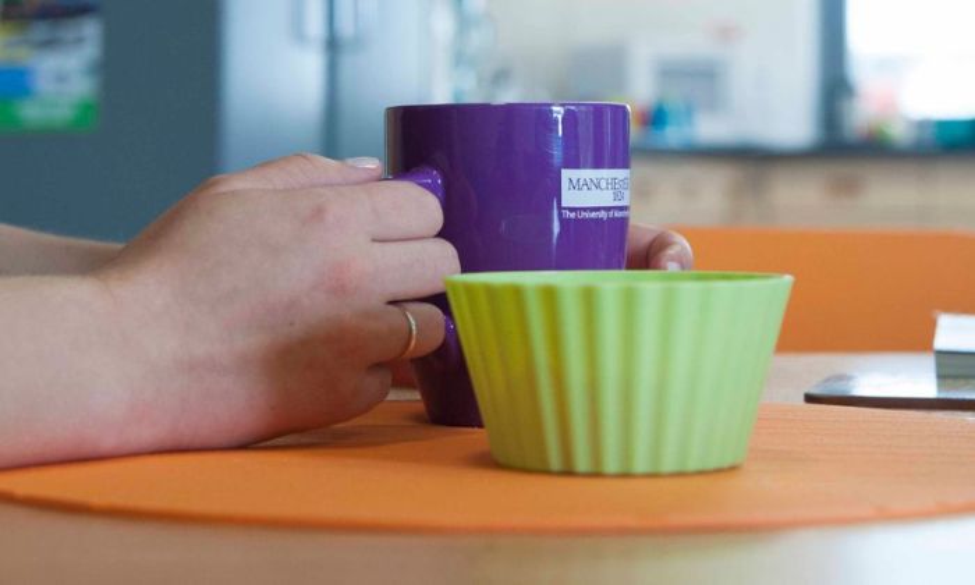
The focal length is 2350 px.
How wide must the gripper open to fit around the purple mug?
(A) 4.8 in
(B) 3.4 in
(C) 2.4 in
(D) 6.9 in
(B)
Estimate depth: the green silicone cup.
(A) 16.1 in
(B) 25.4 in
(B)
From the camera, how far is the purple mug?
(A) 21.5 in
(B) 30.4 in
(B)
